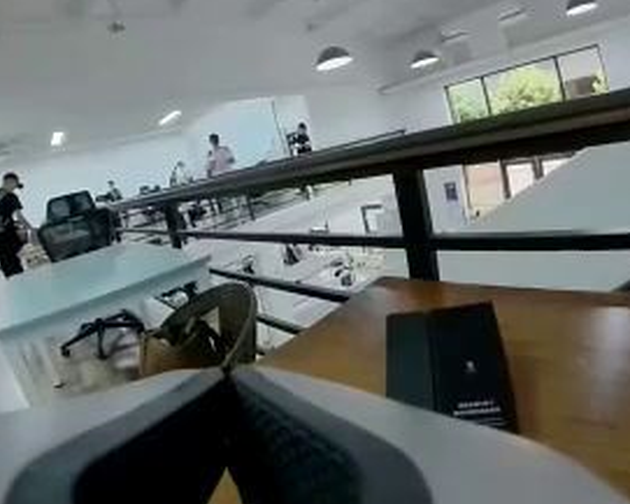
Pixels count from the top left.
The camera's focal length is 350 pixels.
**Question:** Which of these two is further from the camera: point [294, 354], the telephone @ [452, 365]?
1) point [294, 354]
2) the telephone @ [452, 365]
**Answer:** 1)

**Question:** Estimate the camera's range to point [414, 17].
1) 146 centimeters
2) 557 centimeters
3) 285 centimeters
4) 75 centimeters
**Answer:** 2)

**Question:** How far back from the lens is point [517, 63]?
1) 134 centimeters
2) 274 centimeters
3) 559 centimeters
**Answer:** 3)

**Question:** Quick check: how far is the telephone @ [452, 365] from point [152, 321]?
1) 550 centimeters
2) 383 centimeters
3) 267 centimeters
4) 186 centimeters
**Answer:** 3)

**Question:** Which has the larger distance to the camera, point [447, 389] or point [152, 321]?
1) point [152, 321]
2) point [447, 389]
**Answer:** 1)

**Question:** Distance from camera to point [245, 24]: does it exceed 1000 centimeters?
1) Yes
2) No
**Answer:** 2)

**Question:** i need the depth for point [247, 124]
1) 559 centimeters
2) 366 centimeters
**Answer:** 1)

